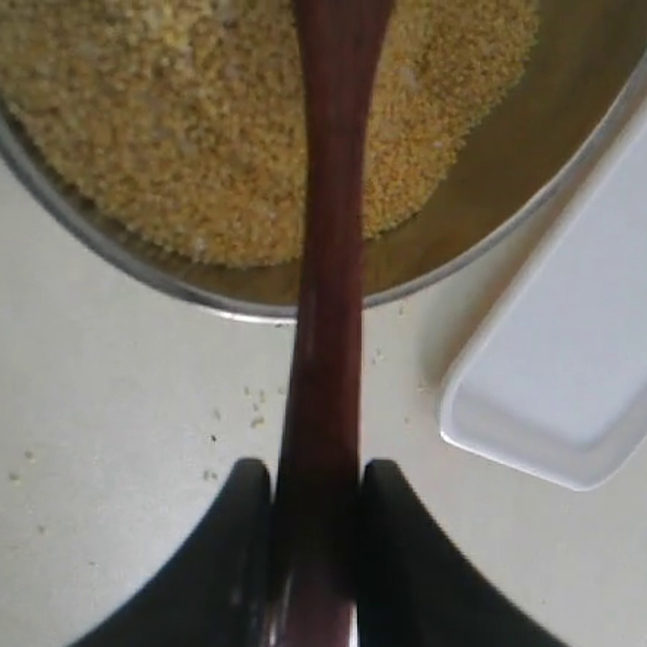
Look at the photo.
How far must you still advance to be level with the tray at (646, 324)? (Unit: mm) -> 224 mm more.
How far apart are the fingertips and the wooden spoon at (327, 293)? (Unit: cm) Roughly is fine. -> 4 cm, roughly.
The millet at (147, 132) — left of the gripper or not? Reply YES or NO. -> YES
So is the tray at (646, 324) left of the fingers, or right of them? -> It's right for the tray at (646, 324).
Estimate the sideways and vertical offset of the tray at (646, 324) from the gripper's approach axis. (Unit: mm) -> Move 161 mm right and 53 mm down.
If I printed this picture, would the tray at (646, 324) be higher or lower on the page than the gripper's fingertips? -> The tray at (646, 324) is higher in the picture.
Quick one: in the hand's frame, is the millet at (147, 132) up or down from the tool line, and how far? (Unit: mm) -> It's 60 mm up in the gripper's frame.
